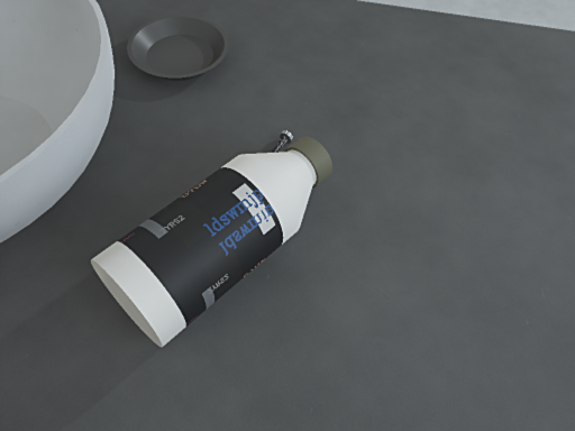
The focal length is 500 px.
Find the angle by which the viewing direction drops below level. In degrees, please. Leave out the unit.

56

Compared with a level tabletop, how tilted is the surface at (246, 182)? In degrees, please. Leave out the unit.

3

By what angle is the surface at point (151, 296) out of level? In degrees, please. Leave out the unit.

37

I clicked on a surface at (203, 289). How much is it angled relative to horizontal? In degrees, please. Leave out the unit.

67

